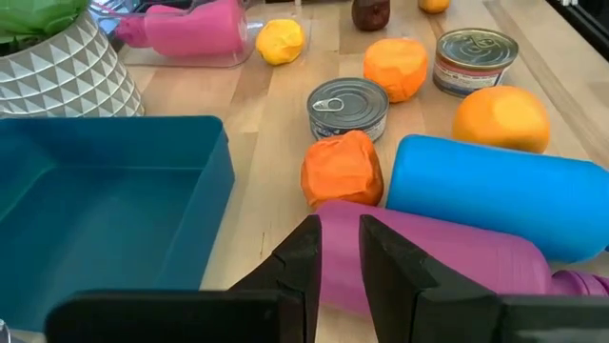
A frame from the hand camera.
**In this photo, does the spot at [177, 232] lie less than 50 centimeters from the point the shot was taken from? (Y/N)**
Y

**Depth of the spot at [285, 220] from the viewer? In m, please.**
Approximately 0.282 meters.

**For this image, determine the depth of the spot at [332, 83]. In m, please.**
It's roughly 0.350 meters from the lens.

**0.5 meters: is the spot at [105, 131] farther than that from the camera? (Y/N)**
N

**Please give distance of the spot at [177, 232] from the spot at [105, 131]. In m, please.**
~0.181 meters

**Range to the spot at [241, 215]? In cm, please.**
About 29.1 centimeters from the camera.

